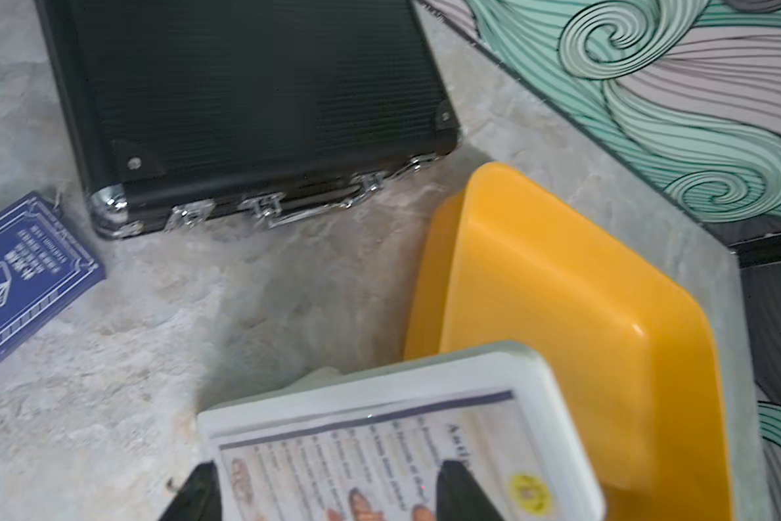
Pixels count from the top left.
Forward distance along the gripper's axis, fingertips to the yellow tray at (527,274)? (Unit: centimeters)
Around 32.4 cm to go.
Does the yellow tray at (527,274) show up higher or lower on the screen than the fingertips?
The yellow tray at (527,274) is higher in the shot.
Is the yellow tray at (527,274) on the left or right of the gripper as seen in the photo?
From what I can see, right.
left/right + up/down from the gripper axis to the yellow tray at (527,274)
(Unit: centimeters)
It's 20.6 cm to the right and 15.9 cm down in the gripper's frame.
